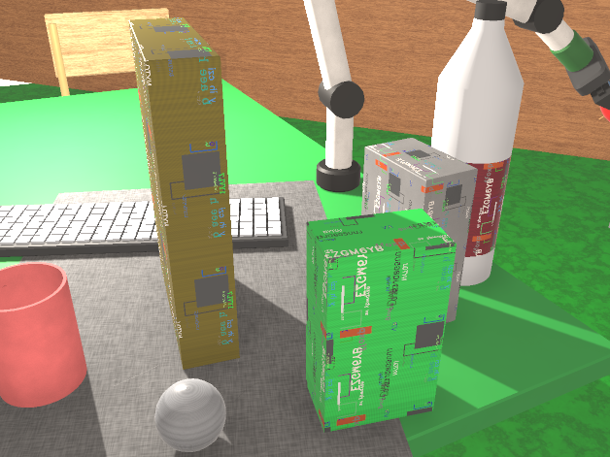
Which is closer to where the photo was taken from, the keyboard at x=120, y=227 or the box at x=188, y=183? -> box
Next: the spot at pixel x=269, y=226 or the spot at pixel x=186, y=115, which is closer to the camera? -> spot at pixel x=186, y=115
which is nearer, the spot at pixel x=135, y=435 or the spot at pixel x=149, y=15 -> spot at pixel x=135, y=435
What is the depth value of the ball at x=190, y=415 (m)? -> 0.45
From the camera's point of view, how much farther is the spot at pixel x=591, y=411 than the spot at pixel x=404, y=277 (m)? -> 1.10
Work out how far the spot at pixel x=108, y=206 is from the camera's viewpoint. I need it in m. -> 0.85
